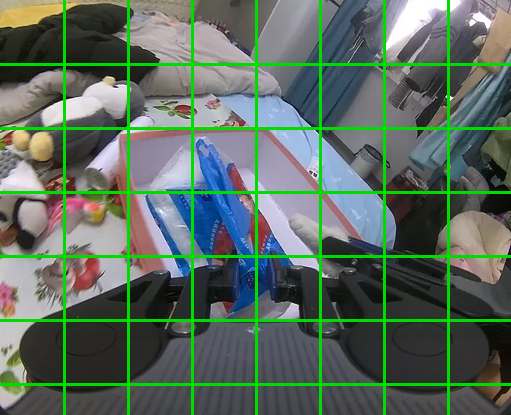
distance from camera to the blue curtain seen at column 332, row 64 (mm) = 1964
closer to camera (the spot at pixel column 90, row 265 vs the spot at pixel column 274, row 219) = spot at pixel column 90, row 265
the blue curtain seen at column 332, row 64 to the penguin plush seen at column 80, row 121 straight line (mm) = 2289
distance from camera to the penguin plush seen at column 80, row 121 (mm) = 319
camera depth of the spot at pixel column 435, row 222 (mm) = 1222
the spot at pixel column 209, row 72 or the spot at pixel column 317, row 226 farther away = spot at pixel column 209, row 72
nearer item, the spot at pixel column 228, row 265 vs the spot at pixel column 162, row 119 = spot at pixel column 228, row 265
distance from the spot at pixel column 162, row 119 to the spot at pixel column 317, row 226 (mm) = 529
